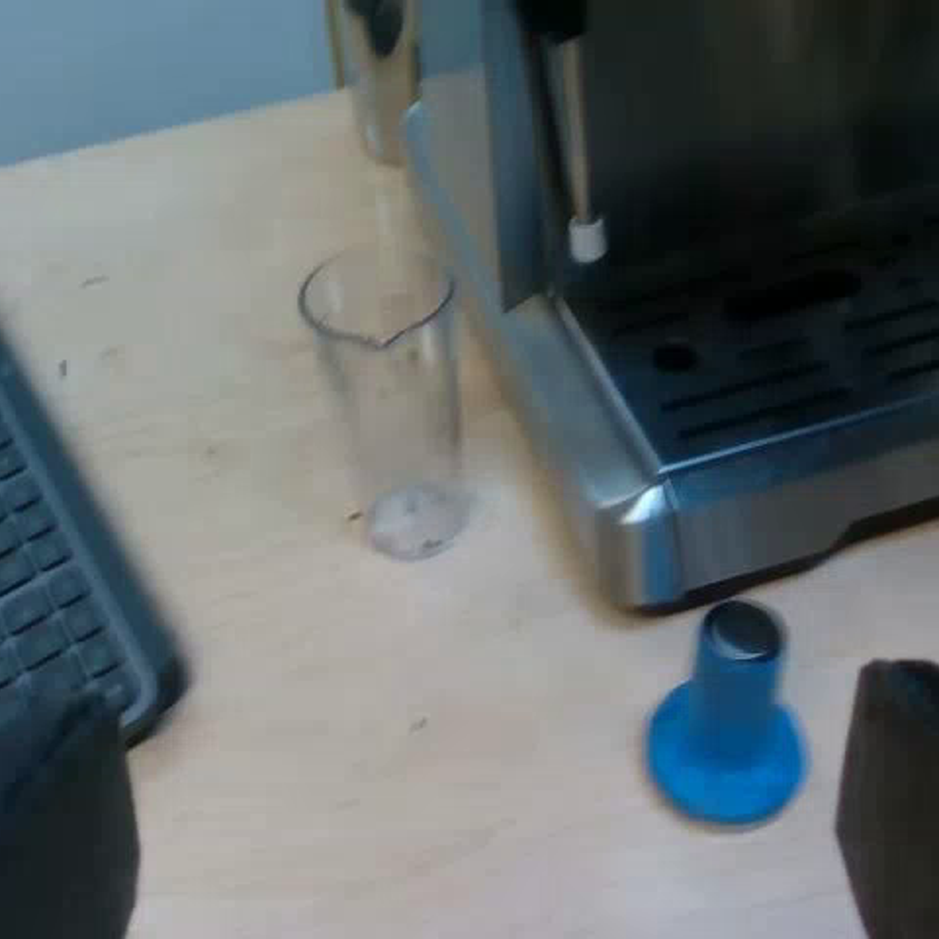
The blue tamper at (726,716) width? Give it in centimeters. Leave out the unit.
4.6
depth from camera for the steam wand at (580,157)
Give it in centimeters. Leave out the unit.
43.0
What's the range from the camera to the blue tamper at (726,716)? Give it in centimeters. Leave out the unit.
35.1
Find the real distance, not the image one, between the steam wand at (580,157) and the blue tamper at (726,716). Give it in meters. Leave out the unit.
0.207
